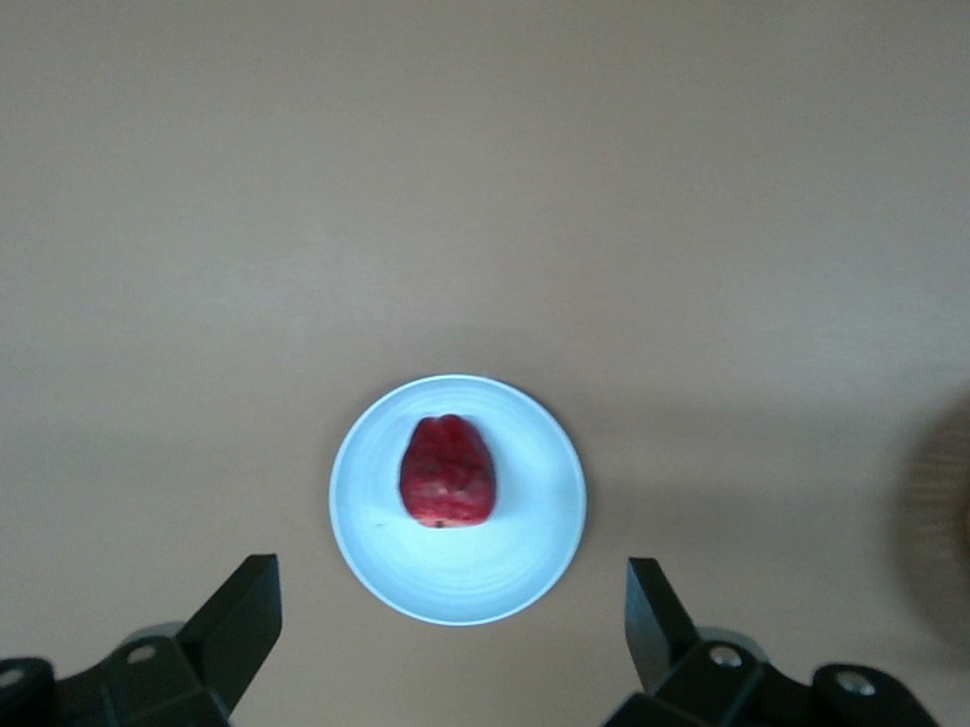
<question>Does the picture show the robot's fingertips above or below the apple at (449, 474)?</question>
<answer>Below</answer>
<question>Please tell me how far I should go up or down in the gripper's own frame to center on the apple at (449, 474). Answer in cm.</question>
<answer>3.3 down</answer>
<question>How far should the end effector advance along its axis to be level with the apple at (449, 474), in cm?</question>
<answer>24.5</answer>
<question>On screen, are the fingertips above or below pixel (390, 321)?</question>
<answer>Below</answer>
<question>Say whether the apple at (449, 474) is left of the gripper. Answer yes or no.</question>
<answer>Yes</answer>
